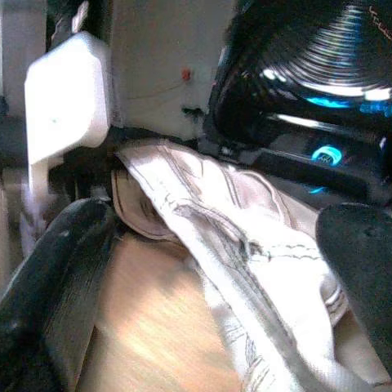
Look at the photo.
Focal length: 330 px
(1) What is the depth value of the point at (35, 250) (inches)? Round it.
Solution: 3 in.
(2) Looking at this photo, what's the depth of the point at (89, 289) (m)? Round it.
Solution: 0.08 m.
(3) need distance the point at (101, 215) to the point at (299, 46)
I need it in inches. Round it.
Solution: 24 in.
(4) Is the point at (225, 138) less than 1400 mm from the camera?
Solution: Yes.
